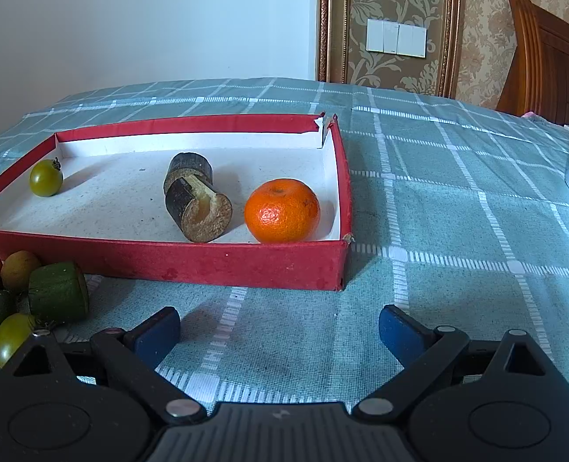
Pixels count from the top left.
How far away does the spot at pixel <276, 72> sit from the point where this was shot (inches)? ~33.1 in
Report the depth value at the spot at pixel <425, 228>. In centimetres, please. ~22.1 cm
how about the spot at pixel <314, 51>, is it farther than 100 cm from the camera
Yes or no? no
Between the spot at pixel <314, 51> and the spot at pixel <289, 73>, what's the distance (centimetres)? ~11.4 cm
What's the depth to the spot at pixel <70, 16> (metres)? ~0.649 m
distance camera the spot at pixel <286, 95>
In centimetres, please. ~49.7 cm
